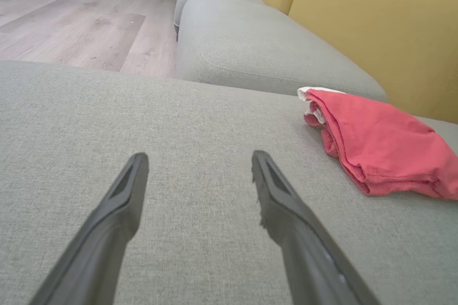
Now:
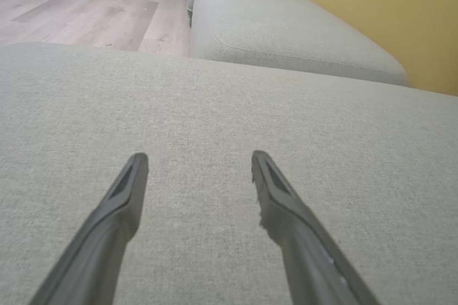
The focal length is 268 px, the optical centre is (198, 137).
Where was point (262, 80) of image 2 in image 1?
[246, 106]
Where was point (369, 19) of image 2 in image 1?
[350, 41]
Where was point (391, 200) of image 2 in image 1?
[374, 238]
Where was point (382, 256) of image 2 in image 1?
hidden
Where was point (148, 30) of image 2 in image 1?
[134, 44]
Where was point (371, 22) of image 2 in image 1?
[352, 43]
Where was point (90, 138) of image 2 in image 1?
[63, 173]
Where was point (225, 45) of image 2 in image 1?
[210, 65]
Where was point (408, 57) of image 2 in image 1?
[387, 78]
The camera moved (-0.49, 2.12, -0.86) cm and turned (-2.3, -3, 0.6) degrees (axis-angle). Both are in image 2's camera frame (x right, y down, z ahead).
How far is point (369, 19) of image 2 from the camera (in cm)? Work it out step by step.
Match in image 1: (350, 41)
Lens distortion: small
Without the rotation = (350, 41) rotated by (2.3, 3, -0.6) degrees = (371, 24)
Shift in y = 24 - 19 = 5 px, too small to triangulate
Estimated depth ≈ 94.8 cm
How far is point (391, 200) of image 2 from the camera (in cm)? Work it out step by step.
Match in image 1: (374, 238)
Lens distortion: too large to triangulate
Estimated depth ≈ 23.1 cm
